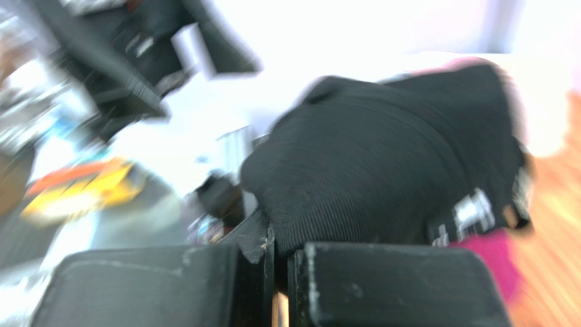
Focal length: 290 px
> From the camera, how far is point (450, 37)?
Estimated at 0.743m.
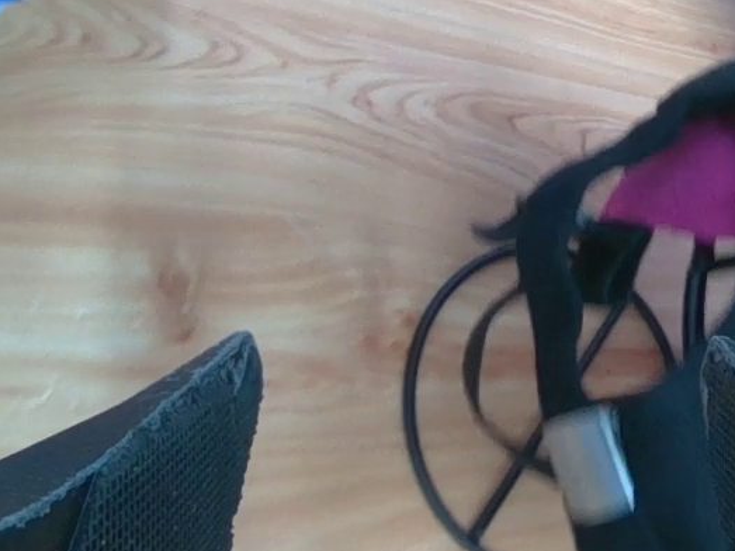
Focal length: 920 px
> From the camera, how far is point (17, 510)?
Estimated at 0.085m.
